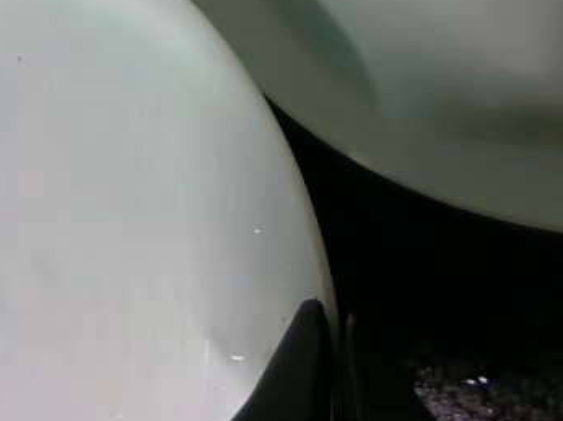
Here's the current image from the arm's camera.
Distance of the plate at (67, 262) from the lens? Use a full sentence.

The range from the camera to the plate at (67, 262) is 13.0 cm.

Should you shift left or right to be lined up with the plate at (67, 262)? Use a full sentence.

Compared with the jaws, the plate at (67, 262) is off to the left.

